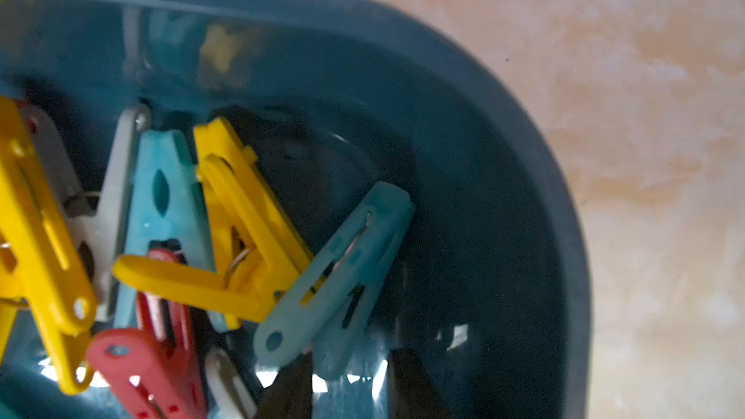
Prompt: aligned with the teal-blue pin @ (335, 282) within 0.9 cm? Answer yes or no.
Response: No

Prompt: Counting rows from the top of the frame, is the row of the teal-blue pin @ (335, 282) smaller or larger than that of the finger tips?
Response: Smaller

